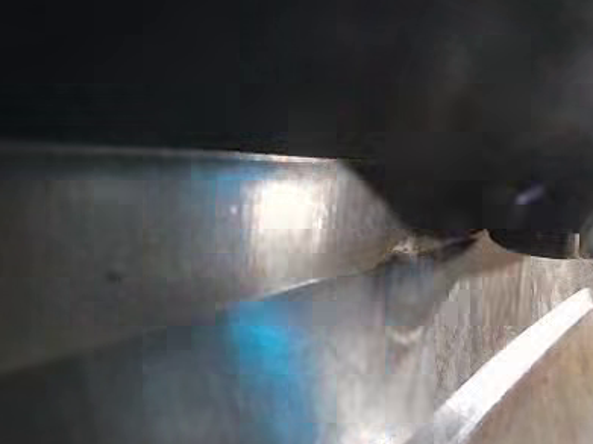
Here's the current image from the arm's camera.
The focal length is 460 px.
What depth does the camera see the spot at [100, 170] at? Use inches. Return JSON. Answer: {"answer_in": 3.0}
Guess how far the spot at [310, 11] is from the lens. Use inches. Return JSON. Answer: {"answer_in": 3.2}
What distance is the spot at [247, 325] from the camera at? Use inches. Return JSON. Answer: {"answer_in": 3.7}
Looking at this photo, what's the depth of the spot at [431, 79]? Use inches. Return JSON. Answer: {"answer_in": 3.5}
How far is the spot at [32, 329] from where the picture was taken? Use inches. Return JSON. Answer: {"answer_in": 2.7}
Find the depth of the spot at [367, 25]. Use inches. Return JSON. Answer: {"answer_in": 3.2}
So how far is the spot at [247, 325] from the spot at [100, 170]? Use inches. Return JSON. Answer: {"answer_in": 1.5}
